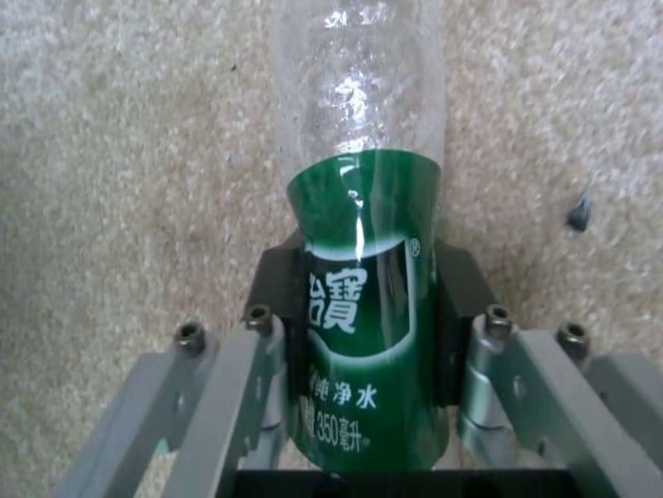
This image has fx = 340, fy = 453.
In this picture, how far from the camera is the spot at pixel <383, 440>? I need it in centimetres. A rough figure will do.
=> 9
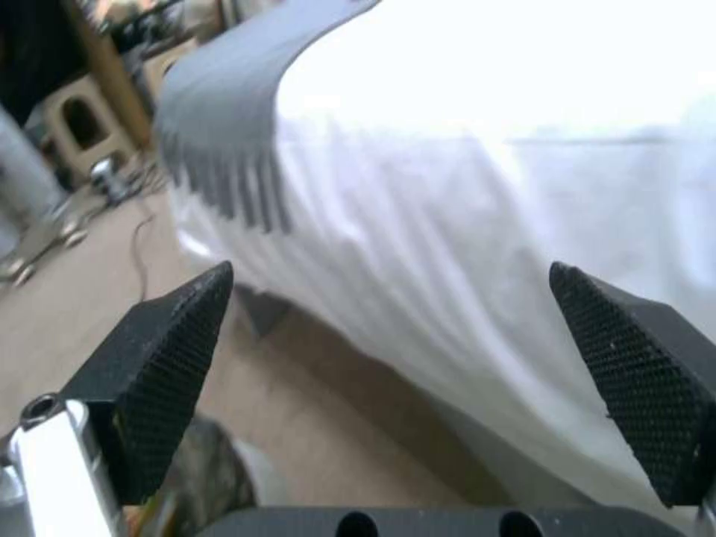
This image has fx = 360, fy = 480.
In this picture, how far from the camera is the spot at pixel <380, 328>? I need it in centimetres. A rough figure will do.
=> 46
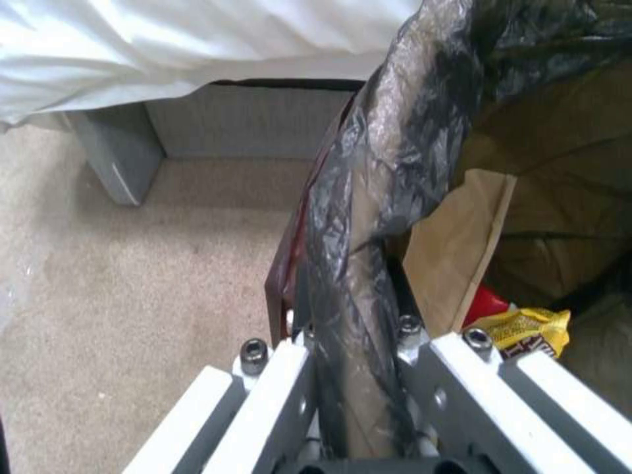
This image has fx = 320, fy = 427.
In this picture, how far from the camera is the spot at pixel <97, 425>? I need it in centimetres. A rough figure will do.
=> 44
